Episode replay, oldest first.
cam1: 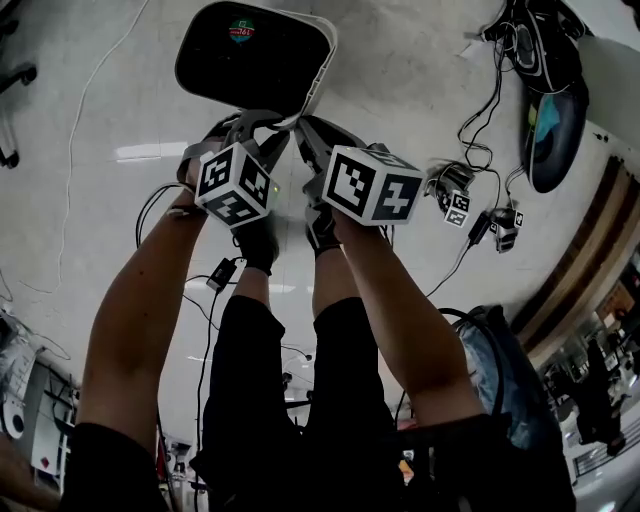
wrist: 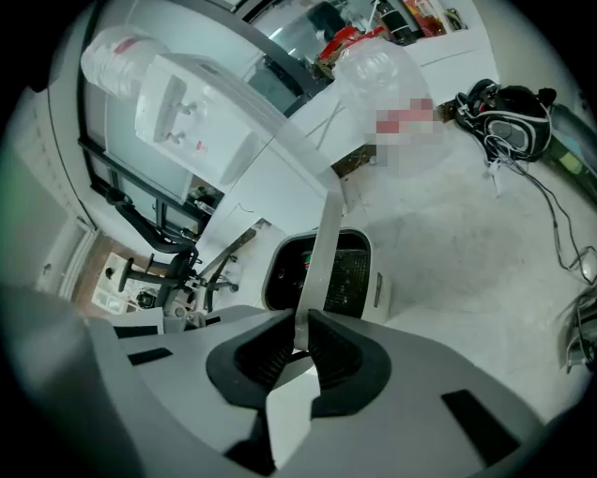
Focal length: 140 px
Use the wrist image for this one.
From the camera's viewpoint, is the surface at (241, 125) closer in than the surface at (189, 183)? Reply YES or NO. YES
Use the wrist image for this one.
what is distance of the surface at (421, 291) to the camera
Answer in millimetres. Depth: 271 mm.
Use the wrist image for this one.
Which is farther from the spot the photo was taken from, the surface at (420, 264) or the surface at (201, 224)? The surface at (201, 224) is more distant.
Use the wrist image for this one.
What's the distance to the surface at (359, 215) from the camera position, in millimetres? Roughly 528 mm.
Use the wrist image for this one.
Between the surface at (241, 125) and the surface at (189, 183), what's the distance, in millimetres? I'd say 1330 mm.
